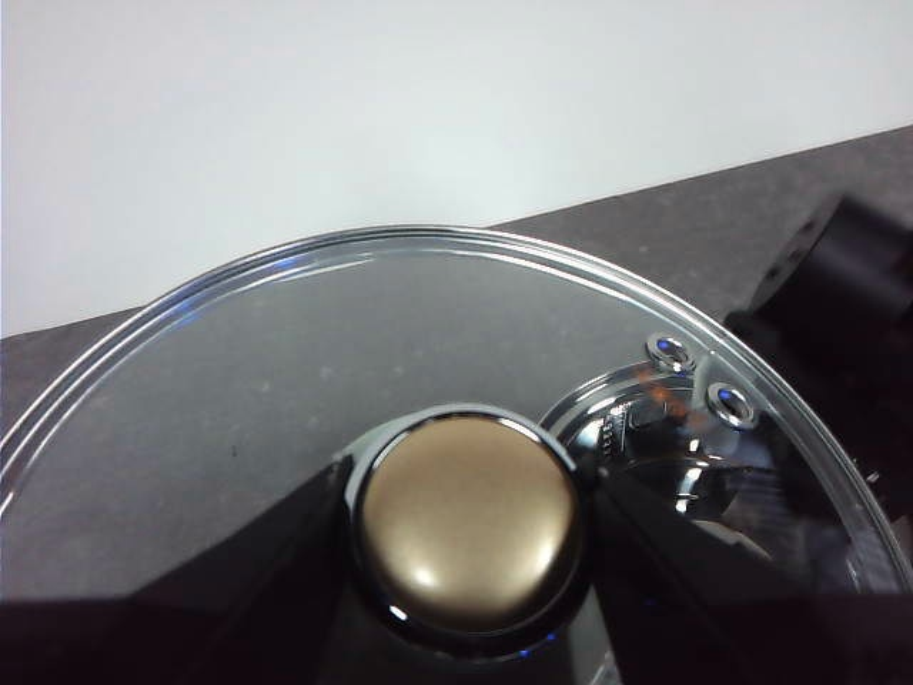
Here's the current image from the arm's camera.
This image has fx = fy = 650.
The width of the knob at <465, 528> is 4.0 centimetres.
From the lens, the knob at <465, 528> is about 10.3 centimetres away.
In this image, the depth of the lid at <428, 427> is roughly 11.5 centimetres.
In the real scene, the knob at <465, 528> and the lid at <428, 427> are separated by 2.0 centimetres, point to point.
